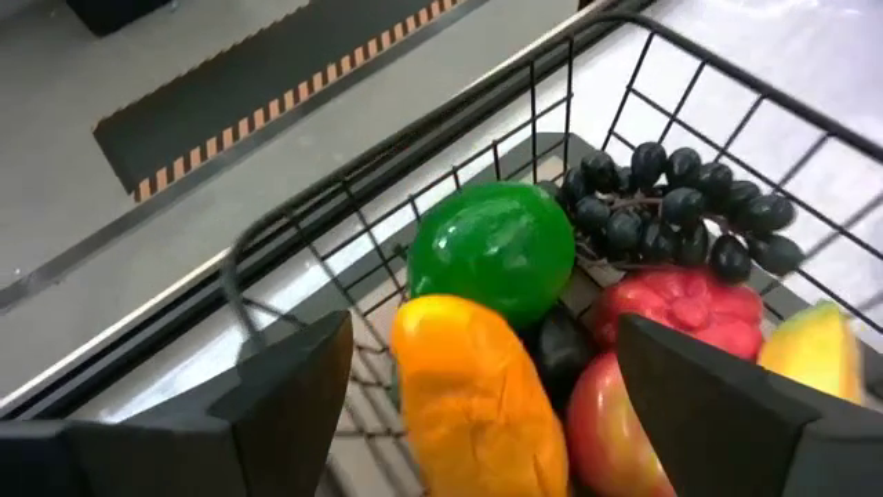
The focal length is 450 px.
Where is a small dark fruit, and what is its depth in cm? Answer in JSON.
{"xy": [731, 260], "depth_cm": 20.1}
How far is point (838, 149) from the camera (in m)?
0.306
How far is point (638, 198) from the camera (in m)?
0.228
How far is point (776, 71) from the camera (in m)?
0.347
